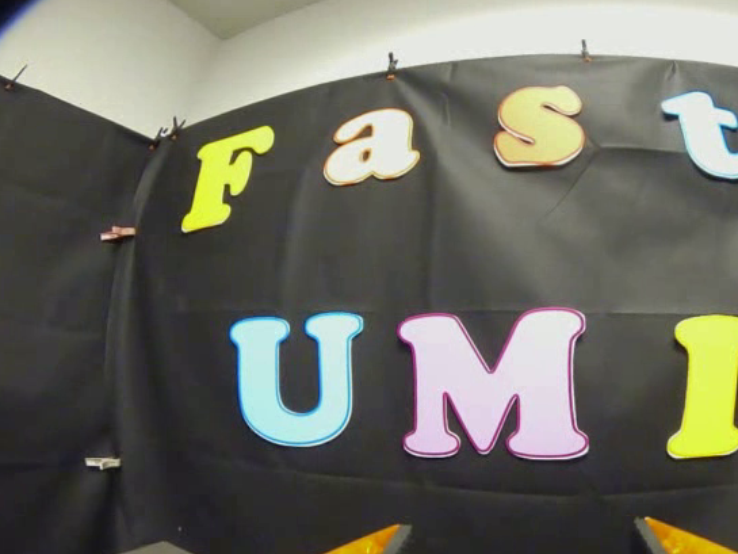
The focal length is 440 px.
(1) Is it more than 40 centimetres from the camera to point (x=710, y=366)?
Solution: yes
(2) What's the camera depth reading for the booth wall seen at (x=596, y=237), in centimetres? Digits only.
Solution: 72.7
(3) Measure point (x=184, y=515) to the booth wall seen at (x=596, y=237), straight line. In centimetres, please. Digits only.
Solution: 126.0
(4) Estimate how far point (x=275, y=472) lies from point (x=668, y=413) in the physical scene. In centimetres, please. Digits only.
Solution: 80.9
